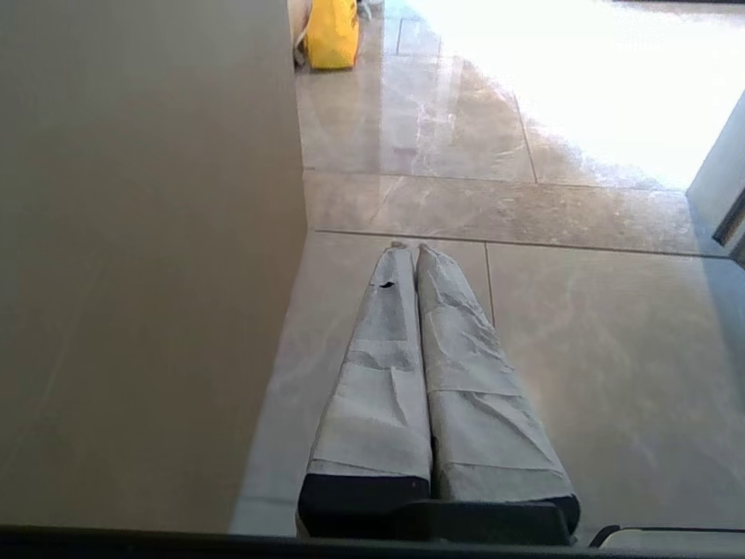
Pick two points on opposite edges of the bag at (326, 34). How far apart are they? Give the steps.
True span: about 18.5 cm
Endpoints: (306, 34), (358, 34)
Apparent span = 358 - 306 = 52 px
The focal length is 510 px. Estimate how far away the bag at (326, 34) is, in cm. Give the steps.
Distance = focal length * true span / apparent span = 510 * 18.5 / 52 = 181.4 cm
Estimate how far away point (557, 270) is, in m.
1.082
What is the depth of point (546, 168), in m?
1.360
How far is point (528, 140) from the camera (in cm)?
145.8
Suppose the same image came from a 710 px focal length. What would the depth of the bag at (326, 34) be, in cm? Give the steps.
Distance = focal length * true span / apparent span = 710 * 18.5 / 52 = 252.6 cm
